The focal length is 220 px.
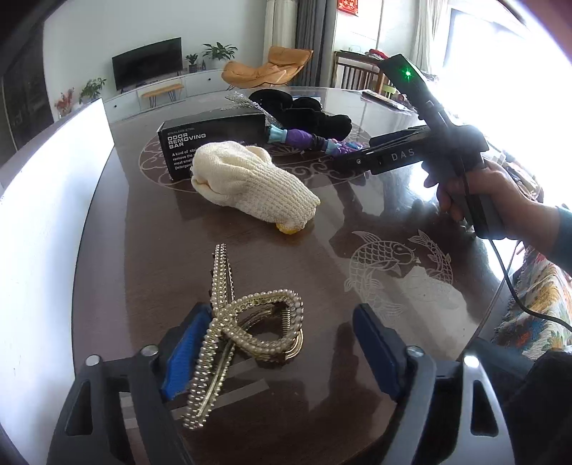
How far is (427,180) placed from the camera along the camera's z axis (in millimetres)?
188

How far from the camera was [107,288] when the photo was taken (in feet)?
0.400

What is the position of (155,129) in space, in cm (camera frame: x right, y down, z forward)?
(-22.5, -21.6, 31.0)

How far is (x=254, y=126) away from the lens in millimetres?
181

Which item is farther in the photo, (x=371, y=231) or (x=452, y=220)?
(x=452, y=220)

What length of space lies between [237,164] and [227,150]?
0.018m

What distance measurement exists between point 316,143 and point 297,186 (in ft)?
0.303

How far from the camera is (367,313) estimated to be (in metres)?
0.099

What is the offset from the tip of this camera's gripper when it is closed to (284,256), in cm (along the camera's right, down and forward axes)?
(0.3, -2.9, 1.9)

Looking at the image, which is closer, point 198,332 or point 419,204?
point 198,332

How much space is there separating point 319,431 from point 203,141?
0.228m

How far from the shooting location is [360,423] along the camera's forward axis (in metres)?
0.084

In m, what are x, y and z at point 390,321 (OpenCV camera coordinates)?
(0.071, 0.046, 0.123)

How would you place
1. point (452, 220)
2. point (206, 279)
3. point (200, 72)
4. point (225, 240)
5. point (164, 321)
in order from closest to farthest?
point (164, 321) < point (206, 279) < point (225, 240) < point (452, 220) < point (200, 72)

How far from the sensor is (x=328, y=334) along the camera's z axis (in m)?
0.117

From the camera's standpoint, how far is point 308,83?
7.066 feet

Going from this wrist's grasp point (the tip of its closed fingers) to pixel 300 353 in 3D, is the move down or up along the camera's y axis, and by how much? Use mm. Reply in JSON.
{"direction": "down", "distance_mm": 22}

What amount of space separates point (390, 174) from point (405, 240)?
113mm

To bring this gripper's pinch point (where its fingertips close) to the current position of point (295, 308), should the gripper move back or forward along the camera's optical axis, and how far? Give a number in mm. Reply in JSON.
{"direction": "back", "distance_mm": 25}

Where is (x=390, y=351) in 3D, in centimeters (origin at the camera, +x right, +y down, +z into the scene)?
(4.4, 4.1, 7.2)

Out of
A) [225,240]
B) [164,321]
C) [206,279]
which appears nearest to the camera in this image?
[164,321]

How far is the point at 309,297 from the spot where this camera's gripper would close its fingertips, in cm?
1.9

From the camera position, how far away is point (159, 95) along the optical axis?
1.834m

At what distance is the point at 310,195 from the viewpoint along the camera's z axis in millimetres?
159

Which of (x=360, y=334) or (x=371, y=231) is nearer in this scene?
(x=360, y=334)

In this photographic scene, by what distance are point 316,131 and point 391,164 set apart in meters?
0.131

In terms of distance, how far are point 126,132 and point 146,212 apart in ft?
1.042
